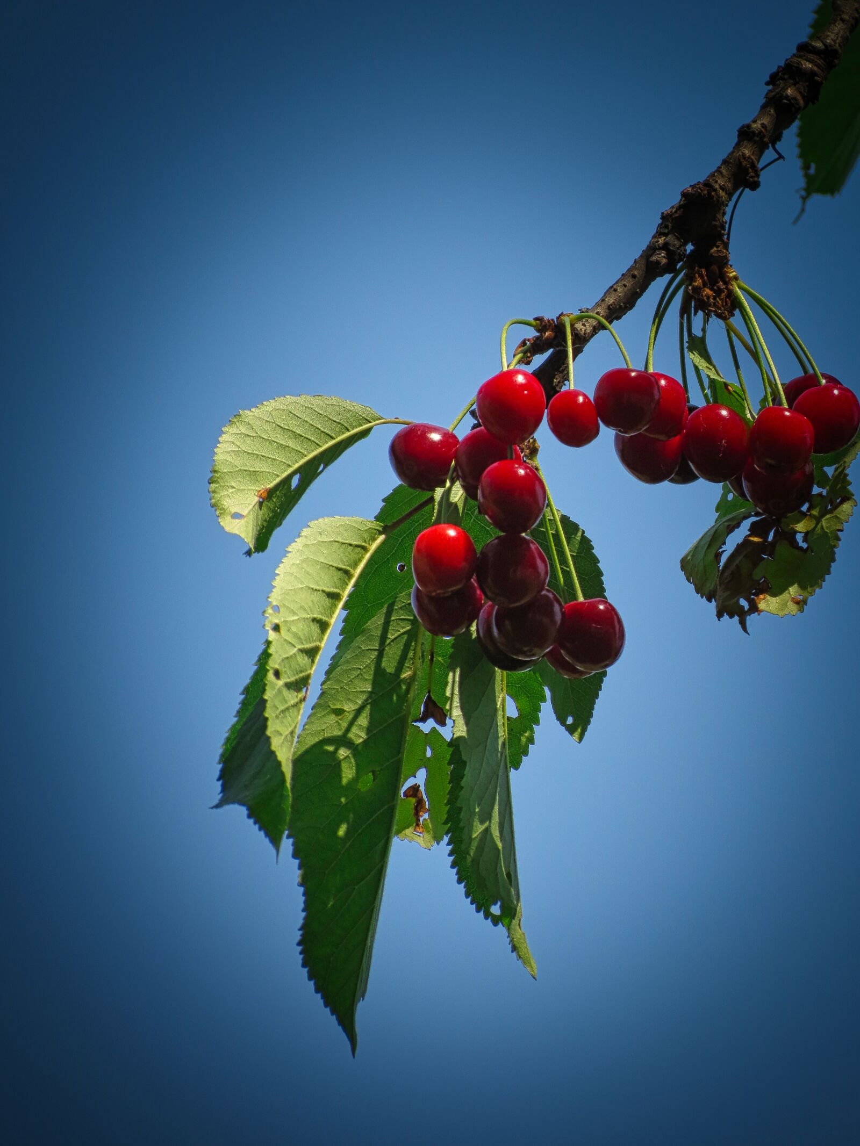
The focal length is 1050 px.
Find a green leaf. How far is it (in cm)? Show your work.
Pixel: (352, 800)
Edge pixels: (352, 1047), (376, 614)
Span in pixels = √((376 - 352)² + (1047 - 614)²) = 434 px
Real span ≈ 11.4 cm
Depth = focal length × real span / span in pixels = 1050 × 11.4 / 434 = 27.6 cm
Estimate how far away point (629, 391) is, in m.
0.285
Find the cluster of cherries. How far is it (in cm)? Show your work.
Pixel: (508, 555)
Edge pixels: (478, 390), (559, 672)
Span in pixels = √((559 - 478)² + (672 - 390)²) = 293 px
Real span ≈ 7.5 cm
Depth = focal length × real span / span in pixels = 1050 × 7.5 / 293 = 26.9 cm
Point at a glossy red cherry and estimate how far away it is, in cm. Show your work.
Pixel: (716, 442)
Edge pixels: (711, 405), (720, 480)
Span in pixels = √((720 - 711)² + (480 - 405)²) = 76 px
Real span ≈ 2.2 cm
Depth = focal length × real span / span in pixels = 1050 × 2.2 / 76 = 30.4 cm
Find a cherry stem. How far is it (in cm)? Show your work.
Pixel: (562, 534)
Edge pixels: (537, 461), (578, 598)
Span in pixels = √((578 - 537)² + (598 - 461)²) = 143 px
Real span ≈ 4.0 cm
Depth = focal length × real span / span in pixels = 1050 × 4.0 / 143 = 29.4 cm
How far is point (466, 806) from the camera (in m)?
0.277
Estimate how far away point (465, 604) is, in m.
0.276
